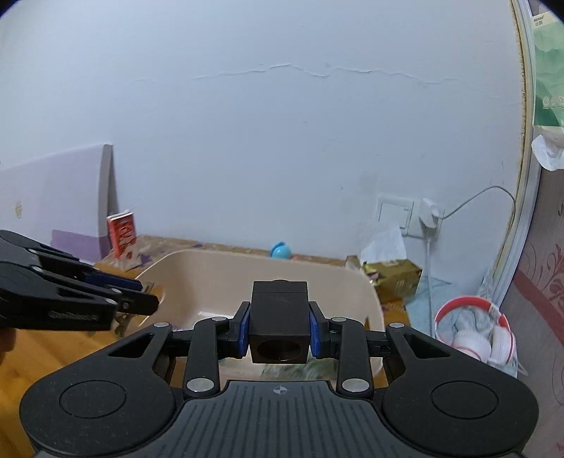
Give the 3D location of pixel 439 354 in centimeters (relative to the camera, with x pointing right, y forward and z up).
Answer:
(5.1, 6.8, -3.4)

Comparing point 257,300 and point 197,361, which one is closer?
point 197,361

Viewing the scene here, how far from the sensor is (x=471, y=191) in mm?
500

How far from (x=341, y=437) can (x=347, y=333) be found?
4.7cm

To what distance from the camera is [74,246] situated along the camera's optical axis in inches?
28.02

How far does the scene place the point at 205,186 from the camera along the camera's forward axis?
0.645m

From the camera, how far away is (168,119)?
59.1cm

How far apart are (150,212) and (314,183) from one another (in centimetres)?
48.6

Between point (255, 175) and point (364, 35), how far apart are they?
430 mm

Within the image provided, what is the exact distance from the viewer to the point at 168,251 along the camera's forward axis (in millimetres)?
632

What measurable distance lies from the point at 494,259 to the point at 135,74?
3.707ft

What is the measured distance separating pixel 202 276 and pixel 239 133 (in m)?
0.361

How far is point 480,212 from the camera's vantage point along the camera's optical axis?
1.678 ft

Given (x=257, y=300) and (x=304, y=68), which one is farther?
(x=304, y=68)

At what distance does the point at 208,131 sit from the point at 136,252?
1.109 feet

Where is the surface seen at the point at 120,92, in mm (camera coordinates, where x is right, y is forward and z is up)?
(-479, 577, 466)

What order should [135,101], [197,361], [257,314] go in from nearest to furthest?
[197,361], [257,314], [135,101]

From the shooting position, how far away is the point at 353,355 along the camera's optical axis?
2.81 inches

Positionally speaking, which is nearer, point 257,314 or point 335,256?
point 257,314

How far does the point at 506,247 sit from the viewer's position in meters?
0.506

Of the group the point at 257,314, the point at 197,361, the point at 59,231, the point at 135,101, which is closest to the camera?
the point at 197,361

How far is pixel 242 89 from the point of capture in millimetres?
529

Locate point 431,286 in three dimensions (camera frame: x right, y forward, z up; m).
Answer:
(0.374, 0.568, -0.096)
